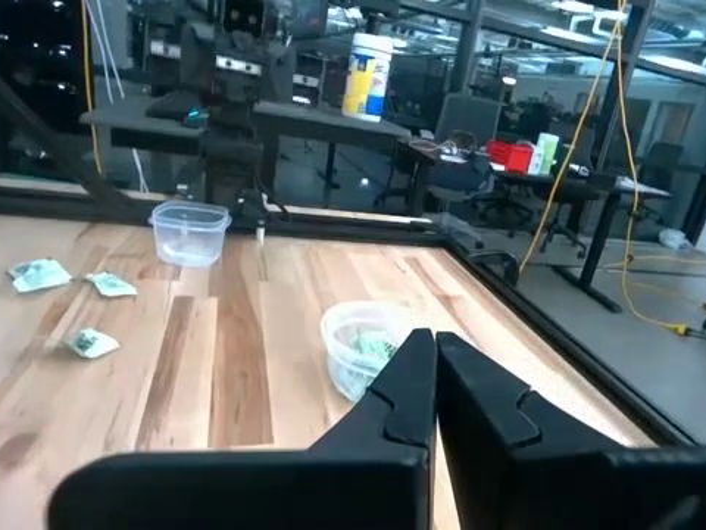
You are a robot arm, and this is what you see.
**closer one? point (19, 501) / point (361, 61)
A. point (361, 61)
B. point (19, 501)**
B

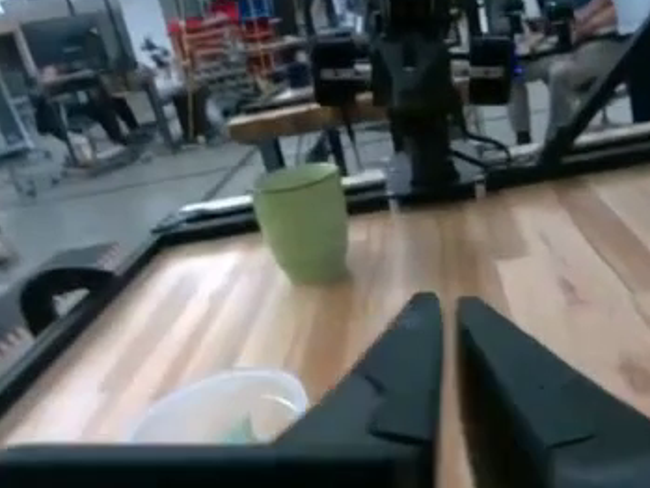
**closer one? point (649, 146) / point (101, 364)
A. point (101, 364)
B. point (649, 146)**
A

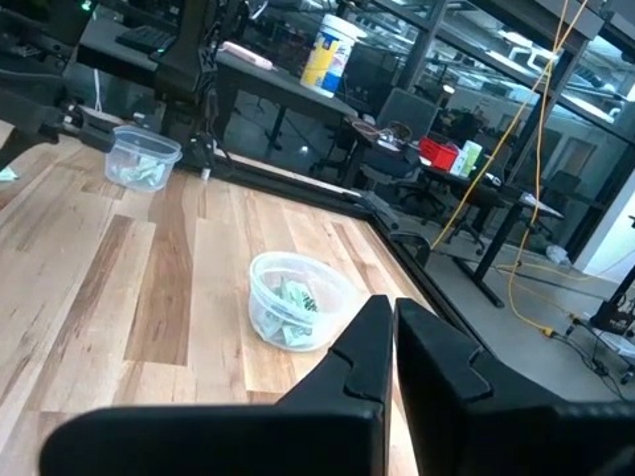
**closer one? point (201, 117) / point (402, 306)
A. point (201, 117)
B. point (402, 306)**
B

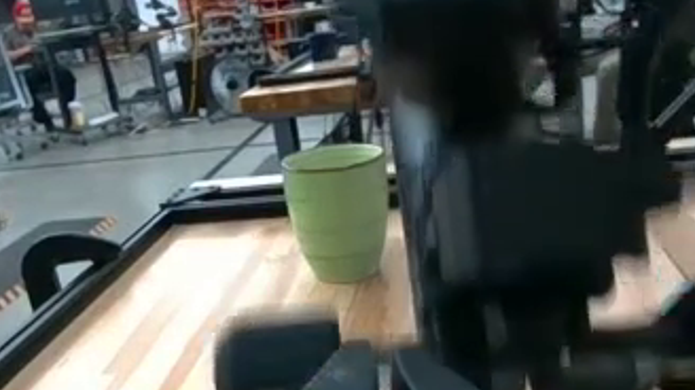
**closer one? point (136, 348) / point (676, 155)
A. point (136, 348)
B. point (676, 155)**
A

